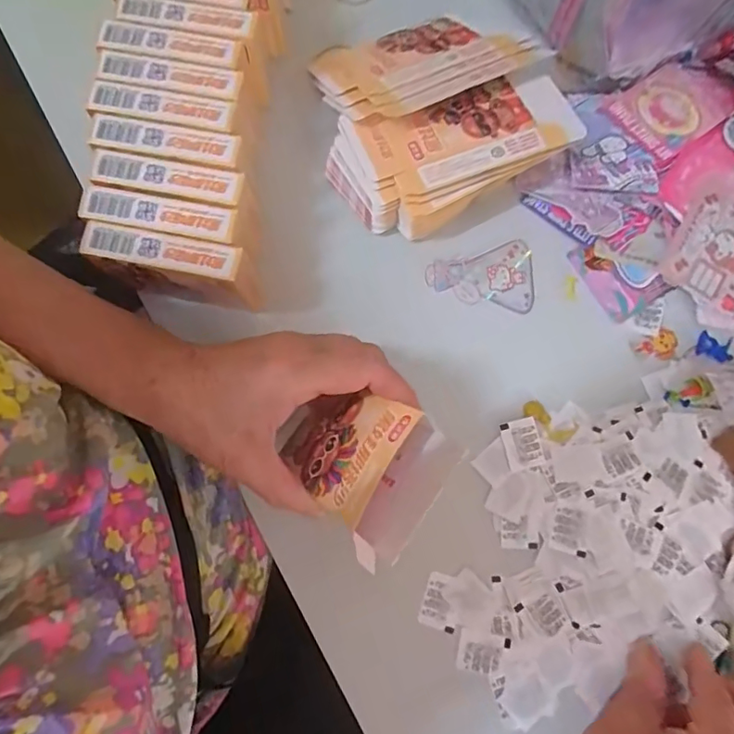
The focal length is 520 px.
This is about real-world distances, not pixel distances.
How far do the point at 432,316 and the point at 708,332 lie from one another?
19.2 centimetres

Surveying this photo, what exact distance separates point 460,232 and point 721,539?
26.3cm

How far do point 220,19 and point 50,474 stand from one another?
289 millimetres

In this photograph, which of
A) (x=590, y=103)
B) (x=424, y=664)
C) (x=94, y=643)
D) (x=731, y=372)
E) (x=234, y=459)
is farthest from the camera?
(x=590, y=103)

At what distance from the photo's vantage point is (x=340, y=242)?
37.3 cm

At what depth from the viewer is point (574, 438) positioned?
1.113ft

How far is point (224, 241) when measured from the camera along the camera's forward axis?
11.70 inches

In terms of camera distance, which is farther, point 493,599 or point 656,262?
point 656,262

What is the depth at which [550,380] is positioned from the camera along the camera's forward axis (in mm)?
350

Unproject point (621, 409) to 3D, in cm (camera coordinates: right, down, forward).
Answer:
(16.9, 2.8, 34.3)

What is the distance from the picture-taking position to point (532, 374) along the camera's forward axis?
0.35m

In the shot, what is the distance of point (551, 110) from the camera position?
13.36 inches

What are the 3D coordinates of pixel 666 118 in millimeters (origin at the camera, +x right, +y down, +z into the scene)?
(221, -184, 381)

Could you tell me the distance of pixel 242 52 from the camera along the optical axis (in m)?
0.33

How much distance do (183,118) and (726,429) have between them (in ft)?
1.30

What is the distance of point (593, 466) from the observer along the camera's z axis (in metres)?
0.33

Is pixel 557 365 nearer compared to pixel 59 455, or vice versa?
pixel 59 455

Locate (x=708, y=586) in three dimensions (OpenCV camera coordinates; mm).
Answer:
(211, 136, 319)

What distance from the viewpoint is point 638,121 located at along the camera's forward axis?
0.38 metres

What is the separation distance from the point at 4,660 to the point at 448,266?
12.34 inches

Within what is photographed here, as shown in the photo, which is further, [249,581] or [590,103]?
[590,103]

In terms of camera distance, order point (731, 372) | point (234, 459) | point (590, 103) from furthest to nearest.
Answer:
point (590, 103) → point (731, 372) → point (234, 459)

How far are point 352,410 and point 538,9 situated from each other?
0.35 metres
